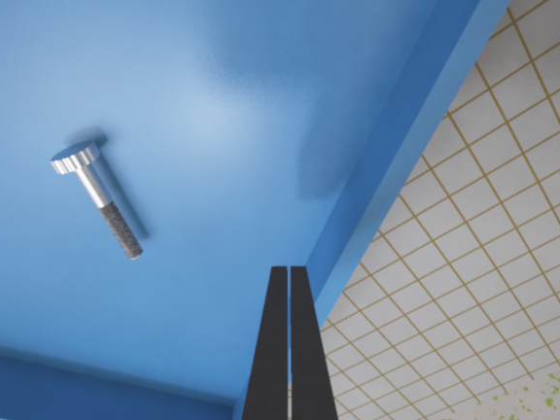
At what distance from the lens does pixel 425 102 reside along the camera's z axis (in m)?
0.109

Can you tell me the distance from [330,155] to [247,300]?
74 millimetres

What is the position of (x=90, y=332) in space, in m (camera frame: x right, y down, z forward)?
(-0.083, 0.054, 0.192)

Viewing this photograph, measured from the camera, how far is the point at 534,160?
0.150m

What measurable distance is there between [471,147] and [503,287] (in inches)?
2.73

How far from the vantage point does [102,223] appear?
6.36 inches

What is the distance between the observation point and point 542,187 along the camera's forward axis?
0.156m

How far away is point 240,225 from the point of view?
6.36 inches

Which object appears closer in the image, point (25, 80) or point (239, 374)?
point (25, 80)

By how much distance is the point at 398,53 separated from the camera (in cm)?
12.9

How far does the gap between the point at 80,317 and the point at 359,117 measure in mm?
143

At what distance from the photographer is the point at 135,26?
4.95 inches

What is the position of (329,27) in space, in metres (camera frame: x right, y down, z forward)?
(0.014, -0.054, 0.125)

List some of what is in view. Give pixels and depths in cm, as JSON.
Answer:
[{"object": "tray", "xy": [195, 165], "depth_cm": 14.9}, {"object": "bolt", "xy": [97, 192], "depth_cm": 14.4}]

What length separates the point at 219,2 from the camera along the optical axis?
0.122 m

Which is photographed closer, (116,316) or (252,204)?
(252,204)

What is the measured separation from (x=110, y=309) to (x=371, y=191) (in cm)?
12.5

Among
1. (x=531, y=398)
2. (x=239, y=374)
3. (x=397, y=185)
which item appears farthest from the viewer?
(x=531, y=398)
